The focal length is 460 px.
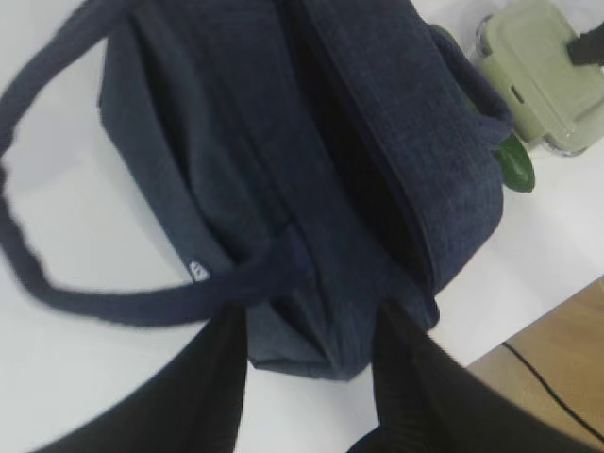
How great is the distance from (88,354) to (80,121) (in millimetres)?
164

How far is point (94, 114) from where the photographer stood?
1.127ft

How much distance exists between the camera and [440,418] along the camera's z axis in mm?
69

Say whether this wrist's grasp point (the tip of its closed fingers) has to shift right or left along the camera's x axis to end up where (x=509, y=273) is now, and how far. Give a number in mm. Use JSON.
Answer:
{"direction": "right", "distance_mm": 182}

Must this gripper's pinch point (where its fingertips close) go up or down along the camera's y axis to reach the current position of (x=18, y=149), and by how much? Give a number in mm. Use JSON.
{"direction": "up", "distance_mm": 78}

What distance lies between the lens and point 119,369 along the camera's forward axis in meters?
0.306

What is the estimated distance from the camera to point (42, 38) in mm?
346

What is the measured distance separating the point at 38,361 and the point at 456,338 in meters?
0.307

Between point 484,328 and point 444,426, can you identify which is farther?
point 484,328

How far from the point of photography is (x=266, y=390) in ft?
1.077

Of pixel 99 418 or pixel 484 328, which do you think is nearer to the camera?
pixel 99 418

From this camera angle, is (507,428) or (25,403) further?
(25,403)

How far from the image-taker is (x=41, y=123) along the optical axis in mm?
330

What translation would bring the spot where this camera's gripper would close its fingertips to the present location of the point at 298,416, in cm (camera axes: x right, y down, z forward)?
(-0.5, 11.0, 21.1)

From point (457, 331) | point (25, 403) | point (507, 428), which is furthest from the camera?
point (457, 331)

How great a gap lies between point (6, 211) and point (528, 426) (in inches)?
12.95

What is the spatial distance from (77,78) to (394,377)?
0.337 m

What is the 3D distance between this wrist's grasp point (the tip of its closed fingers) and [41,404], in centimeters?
24.9

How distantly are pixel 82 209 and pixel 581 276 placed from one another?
1.430 ft

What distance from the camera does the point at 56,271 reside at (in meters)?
0.310

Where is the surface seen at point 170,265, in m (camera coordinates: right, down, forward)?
(-0.094, 0.039, 0.332)

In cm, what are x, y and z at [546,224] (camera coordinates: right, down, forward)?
(23.2, 1.2, 44.4)

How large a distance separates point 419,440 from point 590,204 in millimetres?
472

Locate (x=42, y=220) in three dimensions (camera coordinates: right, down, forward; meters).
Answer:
(-0.174, 0.006, 0.315)

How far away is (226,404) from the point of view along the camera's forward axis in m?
0.094

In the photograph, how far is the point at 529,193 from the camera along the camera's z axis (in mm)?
446

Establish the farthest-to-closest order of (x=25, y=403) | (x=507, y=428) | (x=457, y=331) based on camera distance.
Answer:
(x=457, y=331) > (x=25, y=403) > (x=507, y=428)
